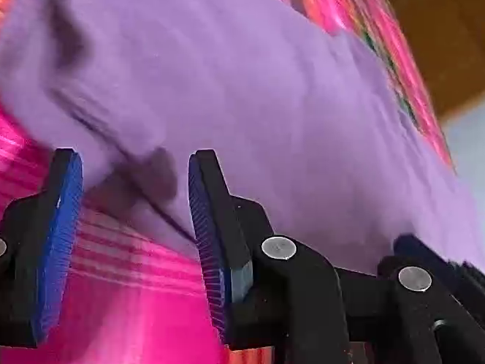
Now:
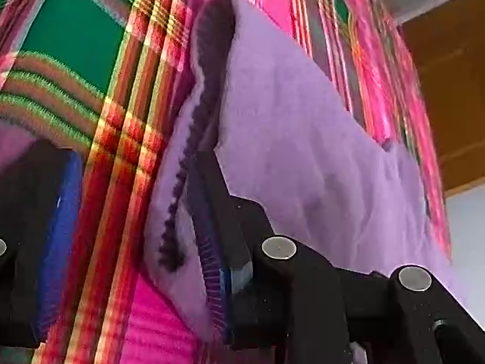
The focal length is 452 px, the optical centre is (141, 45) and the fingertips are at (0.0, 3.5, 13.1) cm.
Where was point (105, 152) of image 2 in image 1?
out of view
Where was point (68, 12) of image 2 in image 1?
out of view
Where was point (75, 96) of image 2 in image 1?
out of view
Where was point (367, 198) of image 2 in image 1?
[306, 74]
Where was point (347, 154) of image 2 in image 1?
[273, 30]
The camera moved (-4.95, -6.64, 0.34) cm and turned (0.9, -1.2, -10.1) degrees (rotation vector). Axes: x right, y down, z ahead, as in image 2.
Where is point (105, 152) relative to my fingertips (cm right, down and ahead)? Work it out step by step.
In image 1: out of view, so can't triangulate
Estimated depth ≈ 14.9 cm
Right of the camera = (x − centre x) × depth ÷ focal length = (105 − 141) × 14.9 ÷ 452 = -1.2 cm
Down from the camera = (y − centre y) × depth ÷ focal length = (152 − 45) × 14.9 ÷ 452 = 3.5 cm
From the fingertips = (right, down, depth) − fingertips = (-1.2, 3.5, 14.9) − (0.0, 3.5, 13.1) = (-1.2, 0.0, 1.8) cm
Is that point where the fingertips would close? no
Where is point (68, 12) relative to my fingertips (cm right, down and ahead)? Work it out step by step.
In image 1: out of view, so can't triangulate
Estimated depth ≈ 16.5 cm
Right of the camera = (x − centre x) × depth ÷ focal length = (68 − 141) × 16.5 ÷ 452 = -2.7 cm
Down from the camera = (y − centre y) × depth ÷ focal length = (12 − 45) × 16.5 ÷ 452 = -1.2 cm
From the fingertips = (right, down, depth) − fingertips = (-2.7, -1.2, 16.5) − (0.0, 3.5, 13.1) = (-2.7, -4.7, 3.4) cm
Is that point where the fingertips would close? no
